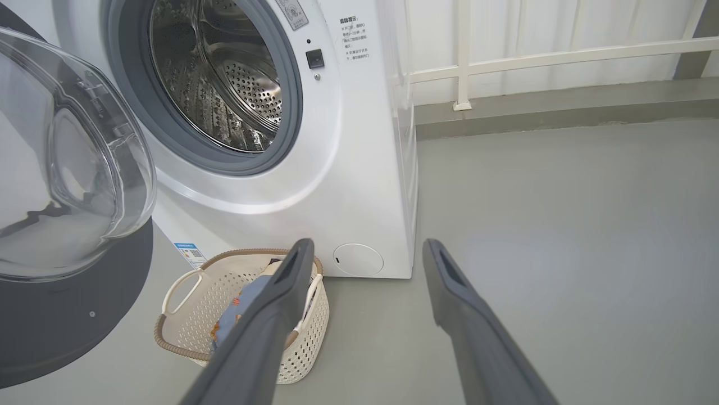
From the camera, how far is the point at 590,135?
0.891 metres

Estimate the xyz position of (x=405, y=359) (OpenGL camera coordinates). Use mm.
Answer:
(80, -263, -457)

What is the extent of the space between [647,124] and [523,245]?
29.32 inches

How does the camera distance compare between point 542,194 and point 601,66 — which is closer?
point 542,194

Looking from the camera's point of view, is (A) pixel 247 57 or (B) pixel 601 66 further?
(B) pixel 601 66

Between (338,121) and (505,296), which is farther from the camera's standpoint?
(505,296)

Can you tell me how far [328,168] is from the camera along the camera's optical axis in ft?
1.444

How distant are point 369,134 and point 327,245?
25.1 cm

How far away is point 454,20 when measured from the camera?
0.964 metres

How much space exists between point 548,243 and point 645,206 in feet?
0.851

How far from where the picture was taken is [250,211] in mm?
541

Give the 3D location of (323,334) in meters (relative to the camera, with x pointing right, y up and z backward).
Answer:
(-0.058, -0.232, -0.482)

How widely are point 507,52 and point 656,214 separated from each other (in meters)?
0.701

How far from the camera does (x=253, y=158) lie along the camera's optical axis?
48.8 centimetres

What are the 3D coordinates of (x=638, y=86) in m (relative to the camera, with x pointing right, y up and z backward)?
(1.019, 0.406, -0.962)

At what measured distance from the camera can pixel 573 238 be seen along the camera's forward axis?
0.584m

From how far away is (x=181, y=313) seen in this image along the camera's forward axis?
507 millimetres

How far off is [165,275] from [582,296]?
3.232ft

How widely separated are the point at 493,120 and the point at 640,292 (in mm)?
700

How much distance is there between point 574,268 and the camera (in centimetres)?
52.5

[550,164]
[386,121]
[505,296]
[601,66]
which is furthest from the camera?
[601,66]

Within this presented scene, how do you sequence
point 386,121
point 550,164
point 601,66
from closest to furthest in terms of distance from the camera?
1. point 386,121
2. point 550,164
3. point 601,66

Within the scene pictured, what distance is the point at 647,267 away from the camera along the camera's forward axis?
0.491 m
